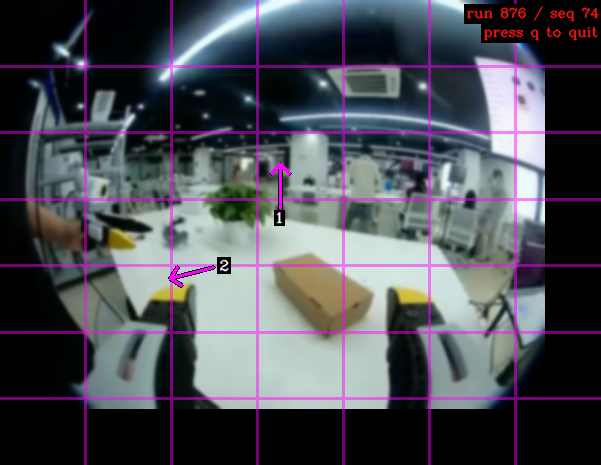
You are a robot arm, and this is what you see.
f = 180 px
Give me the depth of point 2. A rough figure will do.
I'd estimate 0.55 m.

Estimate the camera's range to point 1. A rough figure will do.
6.07 m.

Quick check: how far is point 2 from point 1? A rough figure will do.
The distance is about 5.80 m.

